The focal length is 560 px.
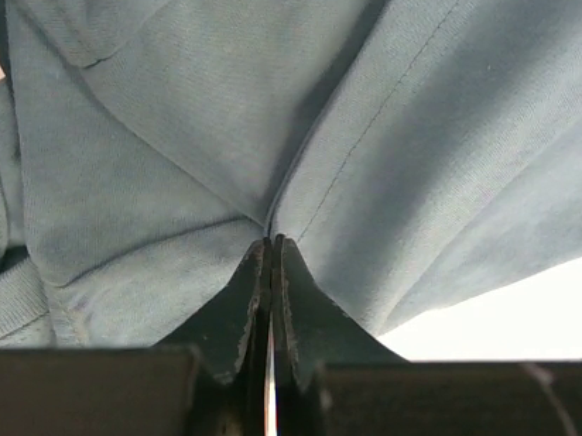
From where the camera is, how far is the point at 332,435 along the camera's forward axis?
32mm

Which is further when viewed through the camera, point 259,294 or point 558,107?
point 558,107

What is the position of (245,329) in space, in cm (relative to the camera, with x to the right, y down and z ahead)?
(-0.7, 1.7, 8.8)

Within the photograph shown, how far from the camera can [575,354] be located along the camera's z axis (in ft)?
0.946

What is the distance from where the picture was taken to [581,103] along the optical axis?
0.155 m

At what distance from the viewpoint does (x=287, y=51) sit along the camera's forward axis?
136 mm

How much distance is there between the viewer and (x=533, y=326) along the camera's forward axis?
0.854 feet

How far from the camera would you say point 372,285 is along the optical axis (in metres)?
0.173

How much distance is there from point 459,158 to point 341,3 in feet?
0.172

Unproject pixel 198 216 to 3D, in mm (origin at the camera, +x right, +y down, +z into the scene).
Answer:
(-26, -1, 156)

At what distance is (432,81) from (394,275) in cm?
5.9

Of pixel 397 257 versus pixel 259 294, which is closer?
pixel 259 294

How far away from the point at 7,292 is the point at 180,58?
0.079 meters

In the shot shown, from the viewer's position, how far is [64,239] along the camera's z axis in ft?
0.465

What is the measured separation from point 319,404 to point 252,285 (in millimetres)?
74

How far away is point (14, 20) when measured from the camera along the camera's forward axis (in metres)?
0.113

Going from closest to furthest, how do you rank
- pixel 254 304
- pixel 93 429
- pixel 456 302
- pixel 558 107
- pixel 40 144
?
pixel 93 429 → pixel 254 304 → pixel 40 144 → pixel 558 107 → pixel 456 302

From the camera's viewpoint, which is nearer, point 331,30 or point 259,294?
point 259,294

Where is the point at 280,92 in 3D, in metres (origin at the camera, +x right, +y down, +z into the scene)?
(-0.003, -0.033, 0.142)

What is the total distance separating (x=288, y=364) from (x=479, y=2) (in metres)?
0.110

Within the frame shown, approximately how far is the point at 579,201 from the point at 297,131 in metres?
0.120

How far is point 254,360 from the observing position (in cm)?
7.4

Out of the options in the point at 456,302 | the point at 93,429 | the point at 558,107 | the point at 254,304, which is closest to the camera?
the point at 93,429
